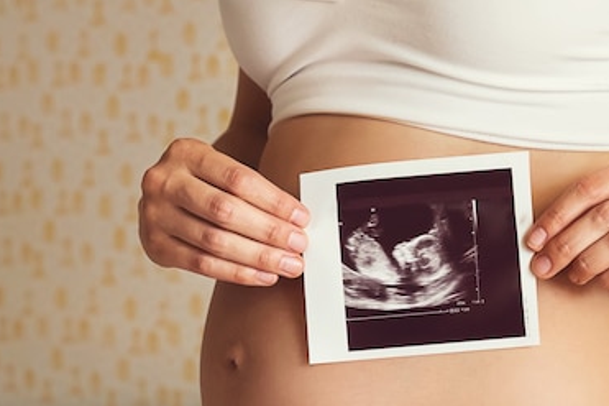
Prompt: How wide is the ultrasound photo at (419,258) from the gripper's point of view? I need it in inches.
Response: Close to 4.5 inches.

